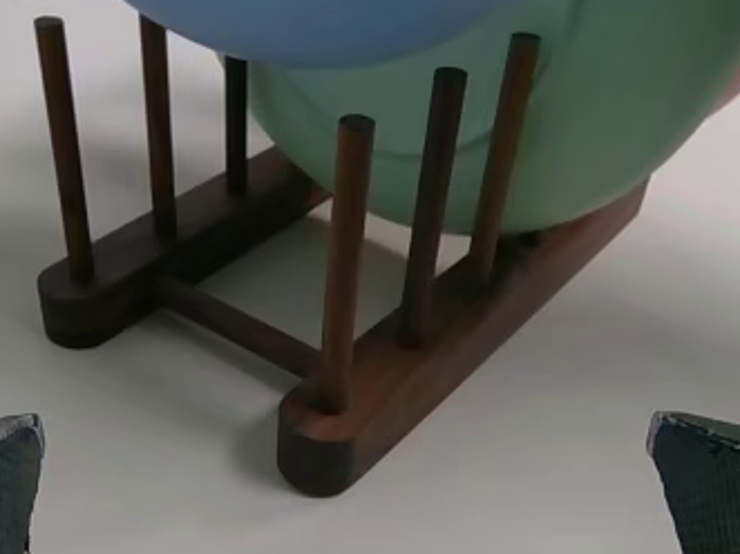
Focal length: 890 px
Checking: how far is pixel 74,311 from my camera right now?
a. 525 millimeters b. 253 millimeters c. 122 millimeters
b. 253 millimeters
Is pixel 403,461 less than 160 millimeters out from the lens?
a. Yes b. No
b. No
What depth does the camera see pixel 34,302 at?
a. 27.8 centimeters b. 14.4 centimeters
a. 27.8 centimeters
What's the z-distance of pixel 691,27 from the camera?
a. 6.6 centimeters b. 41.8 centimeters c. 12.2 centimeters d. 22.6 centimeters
d. 22.6 centimeters
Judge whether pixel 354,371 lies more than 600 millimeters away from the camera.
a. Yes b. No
b. No
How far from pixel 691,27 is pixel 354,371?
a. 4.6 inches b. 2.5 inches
a. 4.6 inches
